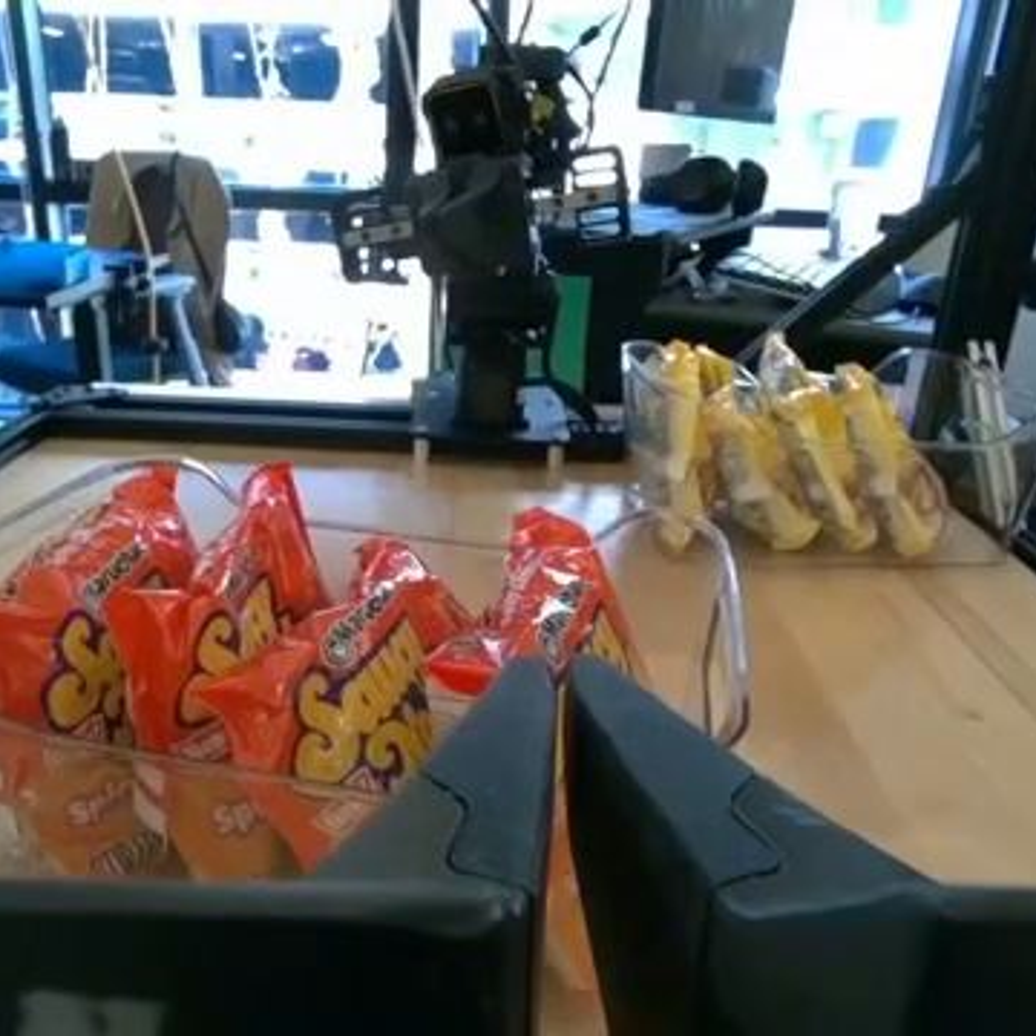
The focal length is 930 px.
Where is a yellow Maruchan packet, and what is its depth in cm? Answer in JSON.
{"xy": [905, 493], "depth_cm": 58.5}
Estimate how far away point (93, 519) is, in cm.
33.9
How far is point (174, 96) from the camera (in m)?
3.26
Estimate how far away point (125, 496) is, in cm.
36.3
